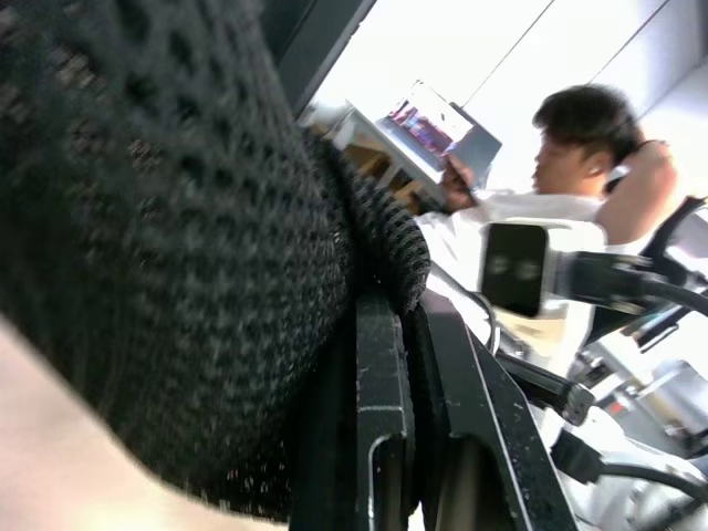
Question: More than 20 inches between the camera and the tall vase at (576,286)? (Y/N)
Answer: I can't answer that: there isn't a tall vase in the photo.

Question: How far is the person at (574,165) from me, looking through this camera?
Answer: 35.9 inches.

